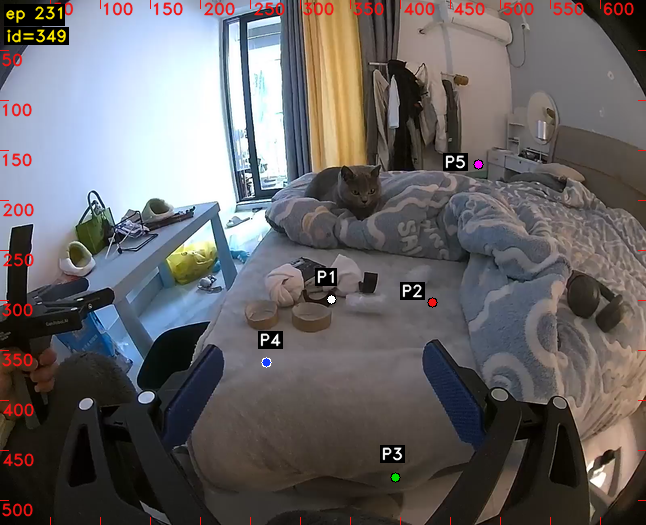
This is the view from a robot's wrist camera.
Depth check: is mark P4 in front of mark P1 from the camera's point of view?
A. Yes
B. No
A
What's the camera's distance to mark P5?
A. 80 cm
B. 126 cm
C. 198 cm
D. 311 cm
C
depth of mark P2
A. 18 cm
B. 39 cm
B
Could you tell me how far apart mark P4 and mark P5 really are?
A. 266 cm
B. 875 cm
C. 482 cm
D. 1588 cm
A
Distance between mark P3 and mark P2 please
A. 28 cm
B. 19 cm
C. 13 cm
A
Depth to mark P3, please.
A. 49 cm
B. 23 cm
B
